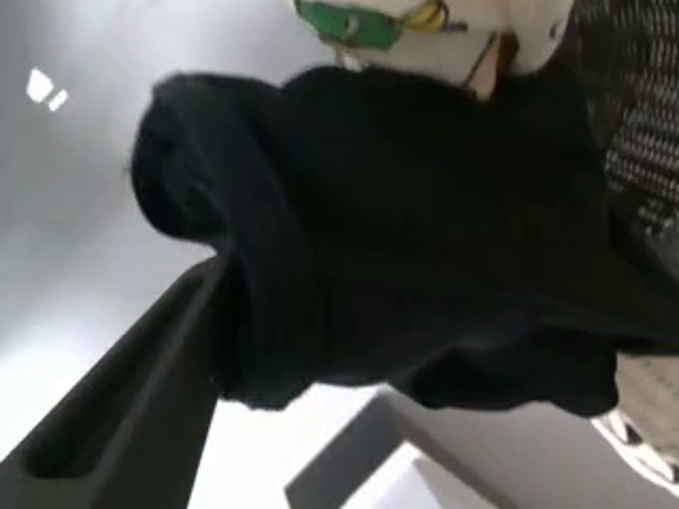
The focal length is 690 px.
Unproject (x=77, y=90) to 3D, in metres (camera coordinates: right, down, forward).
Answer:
(-0.196, -0.124, 0.569)

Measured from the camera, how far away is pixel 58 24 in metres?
0.553

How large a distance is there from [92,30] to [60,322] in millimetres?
240

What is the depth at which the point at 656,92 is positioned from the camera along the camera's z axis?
2.086ft

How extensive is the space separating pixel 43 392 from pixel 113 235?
0.156 m

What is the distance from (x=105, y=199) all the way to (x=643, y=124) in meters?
0.492

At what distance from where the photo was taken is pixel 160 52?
575mm

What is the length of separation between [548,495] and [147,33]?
709mm

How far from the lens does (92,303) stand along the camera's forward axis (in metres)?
0.623

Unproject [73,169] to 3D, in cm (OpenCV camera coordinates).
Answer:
(-20.5, -6.6, 58.6)

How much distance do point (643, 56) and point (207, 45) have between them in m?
0.403

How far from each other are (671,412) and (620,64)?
0.426 metres

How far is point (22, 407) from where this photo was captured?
25.30 inches

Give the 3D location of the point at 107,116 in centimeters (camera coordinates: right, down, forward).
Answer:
(-17.7, -10.8, 57.9)

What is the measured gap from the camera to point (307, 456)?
72.3 cm

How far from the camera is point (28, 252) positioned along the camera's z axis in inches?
23.62

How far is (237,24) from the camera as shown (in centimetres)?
58.2

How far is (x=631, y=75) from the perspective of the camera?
2.136 ft
